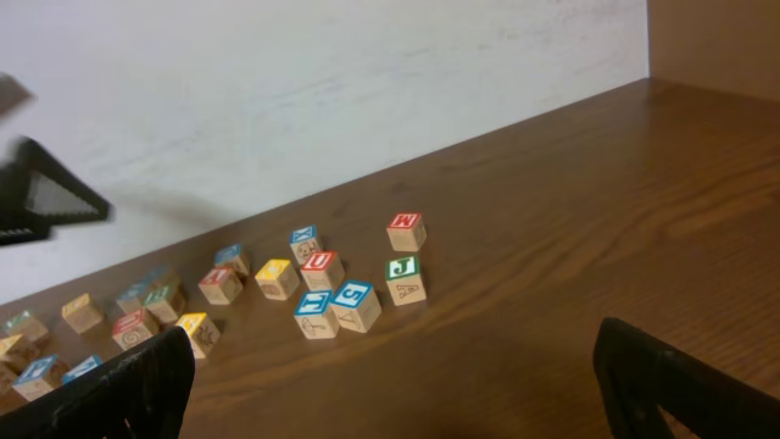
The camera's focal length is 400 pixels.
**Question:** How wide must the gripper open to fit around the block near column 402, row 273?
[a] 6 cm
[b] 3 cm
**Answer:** b

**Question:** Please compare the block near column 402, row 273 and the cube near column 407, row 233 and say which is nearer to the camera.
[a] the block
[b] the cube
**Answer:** a

